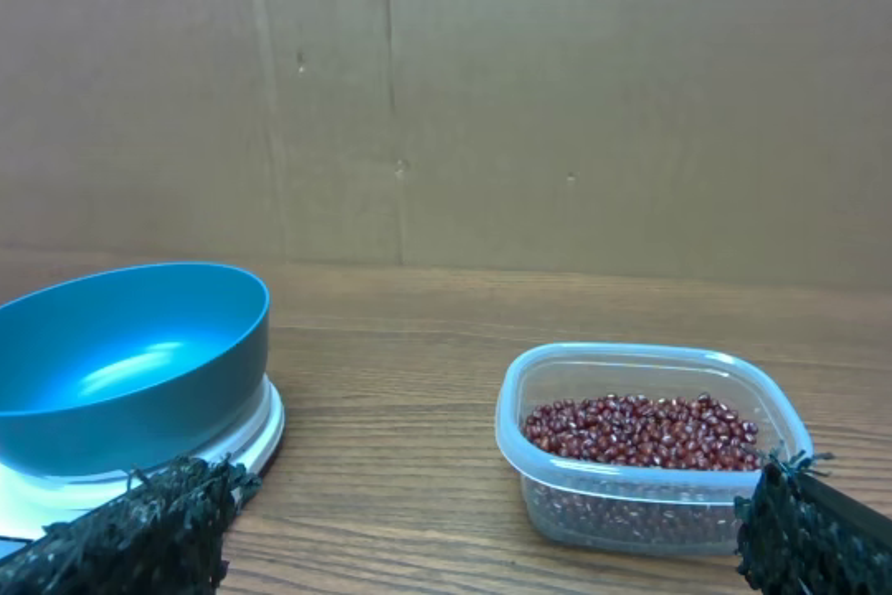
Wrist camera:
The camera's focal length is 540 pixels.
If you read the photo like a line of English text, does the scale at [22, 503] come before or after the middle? before
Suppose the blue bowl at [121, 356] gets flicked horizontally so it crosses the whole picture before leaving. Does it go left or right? right
